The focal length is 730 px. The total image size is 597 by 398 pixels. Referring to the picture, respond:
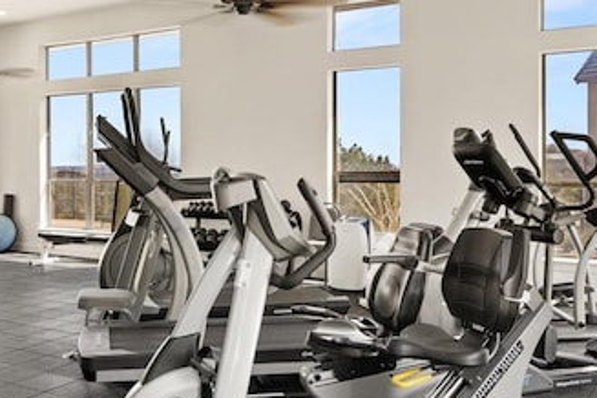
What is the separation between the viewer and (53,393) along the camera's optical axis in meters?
3.98

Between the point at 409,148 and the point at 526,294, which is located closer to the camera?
the point at 526,294

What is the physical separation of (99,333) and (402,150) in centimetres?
447

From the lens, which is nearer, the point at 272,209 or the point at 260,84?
the point at 272,209

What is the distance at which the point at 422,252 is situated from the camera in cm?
414

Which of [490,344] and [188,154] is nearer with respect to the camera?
[490,344]

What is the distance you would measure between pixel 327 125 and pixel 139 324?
4.44 meters

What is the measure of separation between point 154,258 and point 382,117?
13.8 feet

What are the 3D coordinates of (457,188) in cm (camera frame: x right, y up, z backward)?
(156, 10, -748)

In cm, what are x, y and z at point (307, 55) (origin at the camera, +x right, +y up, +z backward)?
(9, 162, -830)

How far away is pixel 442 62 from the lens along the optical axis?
7.53 m

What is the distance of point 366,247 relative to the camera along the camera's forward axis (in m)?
7.44

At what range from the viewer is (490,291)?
2.74 meters

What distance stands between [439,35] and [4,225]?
265 inches

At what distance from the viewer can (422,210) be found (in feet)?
25.2

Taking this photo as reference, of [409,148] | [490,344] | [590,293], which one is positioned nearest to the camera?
[490,344]

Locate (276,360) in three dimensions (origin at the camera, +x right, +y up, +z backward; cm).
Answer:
(-12, -84, -383)

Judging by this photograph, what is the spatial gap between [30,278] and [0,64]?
4.35 m

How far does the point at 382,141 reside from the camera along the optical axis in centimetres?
806

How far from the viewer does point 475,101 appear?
7.39 meters

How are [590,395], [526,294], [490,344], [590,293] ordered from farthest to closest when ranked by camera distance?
[590,293] → [590,395] → [526,294] → [490,344]

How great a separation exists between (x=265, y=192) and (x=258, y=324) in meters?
0.37

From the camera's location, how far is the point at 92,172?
10.4 meters
